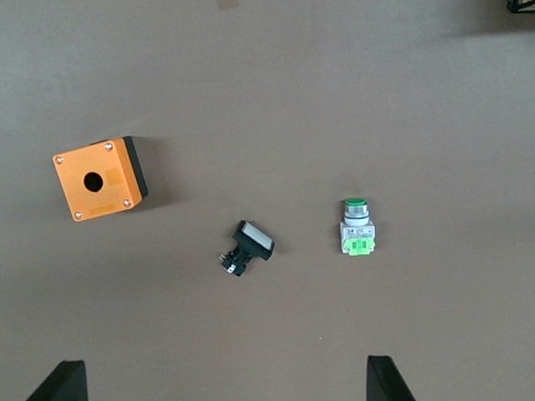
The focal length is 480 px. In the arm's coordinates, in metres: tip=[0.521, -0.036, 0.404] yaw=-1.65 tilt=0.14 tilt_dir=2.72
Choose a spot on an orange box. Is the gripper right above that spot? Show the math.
Orange box: at (102, 179)
Where the gripper would land: (266, 167)
Error right in the image ≈ -0.177 m
Error up in the image ≈ 0.000 m
Image right, in the arm's axes = (cos(yaw), sin(yaw)) = (cos(-1.65), sin(-1.65)) = (-0.079, -0.997)
Image up, in the arm's axes = (-sin(yaw), cos(yaw)) = (0.997, -0.079)
Move = error right × image right + error up × image up = -0.177 × (-0.079, -0.997) + 0.000 × (0.997, -0.079) = (0.014, 0.176) m
Goal = tip + move = (0.521, -0.036) + (0.014, 0.176) = (0.535, 0.140) m
Distance to move = √(0.014² + 0.176²) = 0.177 m
Lined up (within 0.02 m)? 0.177 ≥ 0.02, so no
